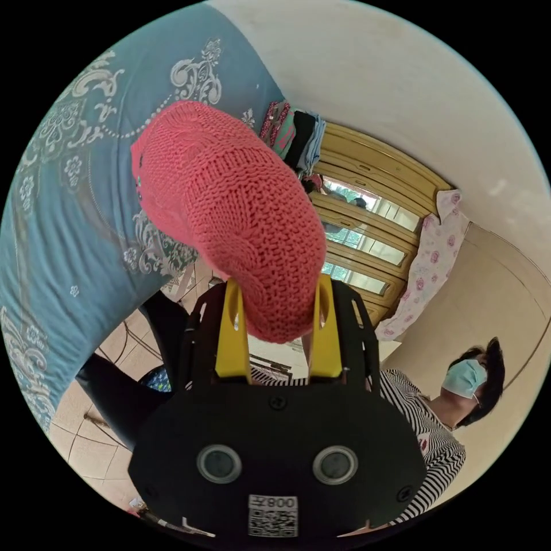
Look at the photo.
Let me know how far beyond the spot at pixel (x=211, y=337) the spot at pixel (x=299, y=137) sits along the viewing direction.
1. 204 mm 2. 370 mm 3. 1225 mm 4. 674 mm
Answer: 4. 674 mm
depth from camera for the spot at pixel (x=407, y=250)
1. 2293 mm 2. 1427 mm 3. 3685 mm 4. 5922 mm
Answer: 2. 1427 mm
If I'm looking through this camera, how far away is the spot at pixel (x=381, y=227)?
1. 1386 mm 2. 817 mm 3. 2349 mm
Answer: 1. 1386 mm
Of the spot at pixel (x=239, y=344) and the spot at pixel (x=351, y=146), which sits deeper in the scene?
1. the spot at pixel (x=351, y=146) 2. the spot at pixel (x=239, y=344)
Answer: 1. the spot at pixel (x=351, y=146)
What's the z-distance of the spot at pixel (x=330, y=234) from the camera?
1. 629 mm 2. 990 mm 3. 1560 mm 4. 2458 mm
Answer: 3. 1560 mm
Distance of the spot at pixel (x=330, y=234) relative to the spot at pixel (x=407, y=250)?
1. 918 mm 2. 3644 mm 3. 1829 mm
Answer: 1. 918 mm
